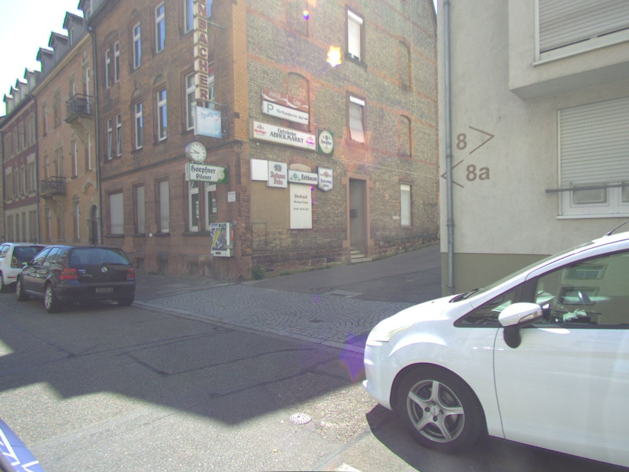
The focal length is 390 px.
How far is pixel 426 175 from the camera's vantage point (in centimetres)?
2094

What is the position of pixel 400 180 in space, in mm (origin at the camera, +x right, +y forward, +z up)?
(4179, 19050, 2594)

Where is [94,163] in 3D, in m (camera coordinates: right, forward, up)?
(-11.18, 19.83, 3.62)

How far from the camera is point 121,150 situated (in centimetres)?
1773

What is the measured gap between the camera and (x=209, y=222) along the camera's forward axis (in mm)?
13598

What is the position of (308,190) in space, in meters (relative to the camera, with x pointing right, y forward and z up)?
(-0.22, 14.27, 1.61)

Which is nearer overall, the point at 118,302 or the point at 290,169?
the point at 118,302

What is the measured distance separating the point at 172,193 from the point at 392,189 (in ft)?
32.1

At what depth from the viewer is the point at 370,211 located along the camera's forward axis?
17.2 m

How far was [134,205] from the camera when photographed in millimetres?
17140

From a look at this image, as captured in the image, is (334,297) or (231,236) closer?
(334,297)

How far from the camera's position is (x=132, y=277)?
351 inches

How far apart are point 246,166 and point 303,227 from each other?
3137 mm

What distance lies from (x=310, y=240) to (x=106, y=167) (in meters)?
11.5

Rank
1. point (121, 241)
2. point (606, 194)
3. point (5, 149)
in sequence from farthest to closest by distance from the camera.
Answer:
point (5, 149) > point (121, 241) > point (606, 194)

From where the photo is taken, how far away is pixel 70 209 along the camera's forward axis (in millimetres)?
23024

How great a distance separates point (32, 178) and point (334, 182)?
25.8 m

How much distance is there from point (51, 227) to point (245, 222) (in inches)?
805

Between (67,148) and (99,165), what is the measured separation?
18.2ft

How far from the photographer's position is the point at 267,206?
1286cm

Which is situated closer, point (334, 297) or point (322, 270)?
point (334, 297)

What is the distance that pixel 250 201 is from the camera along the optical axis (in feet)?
40.5

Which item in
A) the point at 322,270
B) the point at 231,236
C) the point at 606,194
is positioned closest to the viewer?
the point at 606,194
